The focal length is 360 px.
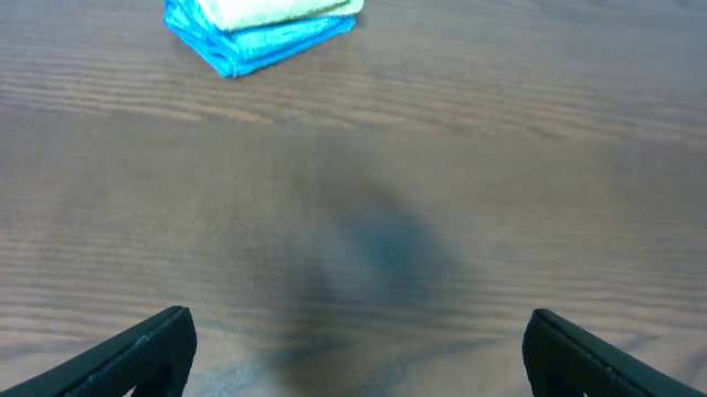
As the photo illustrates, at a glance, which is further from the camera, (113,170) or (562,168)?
(562,168)

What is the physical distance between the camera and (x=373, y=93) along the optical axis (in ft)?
1.134

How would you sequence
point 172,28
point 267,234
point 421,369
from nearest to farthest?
point 421,369 → point 267,234 → point 172,28

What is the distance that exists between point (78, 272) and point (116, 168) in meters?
0.084

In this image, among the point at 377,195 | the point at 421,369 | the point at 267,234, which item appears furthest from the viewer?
the point at 377,195

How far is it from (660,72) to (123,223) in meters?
0.567

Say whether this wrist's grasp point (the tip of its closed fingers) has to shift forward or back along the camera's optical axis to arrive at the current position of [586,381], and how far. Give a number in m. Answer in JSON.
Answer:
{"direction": "back", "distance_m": 0.025}

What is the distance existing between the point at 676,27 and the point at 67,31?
27.94 inches

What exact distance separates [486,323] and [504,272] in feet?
0.138

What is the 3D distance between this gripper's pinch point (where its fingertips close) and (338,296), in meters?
0.156

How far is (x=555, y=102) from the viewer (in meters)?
0.367

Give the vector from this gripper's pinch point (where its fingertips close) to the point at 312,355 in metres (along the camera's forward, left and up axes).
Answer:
(0.132, 0.027, -0.066)

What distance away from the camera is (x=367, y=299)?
248 millimetres

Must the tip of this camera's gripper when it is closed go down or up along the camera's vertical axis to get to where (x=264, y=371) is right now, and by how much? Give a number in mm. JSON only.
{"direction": "down", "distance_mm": 72}

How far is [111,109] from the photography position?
0.305 meters

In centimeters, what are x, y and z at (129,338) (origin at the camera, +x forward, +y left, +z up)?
(7.3, 4.6, -2.8)

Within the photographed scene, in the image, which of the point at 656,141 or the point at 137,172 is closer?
the point at 137,172

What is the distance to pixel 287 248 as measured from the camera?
260mm

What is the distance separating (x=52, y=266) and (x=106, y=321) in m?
0.057

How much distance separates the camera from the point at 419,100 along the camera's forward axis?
34.7 centimetres

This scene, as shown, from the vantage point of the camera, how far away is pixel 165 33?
0.357 meters

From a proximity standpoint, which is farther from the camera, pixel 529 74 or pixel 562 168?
pixel 529 74

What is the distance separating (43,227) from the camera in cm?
24.9

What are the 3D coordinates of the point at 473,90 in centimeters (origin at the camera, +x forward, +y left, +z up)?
(36.2, -11.8, 11.0)

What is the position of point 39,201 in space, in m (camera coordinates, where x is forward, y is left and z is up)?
(0.258, 0.231, -0.002)

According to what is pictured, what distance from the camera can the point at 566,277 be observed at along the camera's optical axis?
0.891 ft

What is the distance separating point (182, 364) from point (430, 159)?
0.852 feet
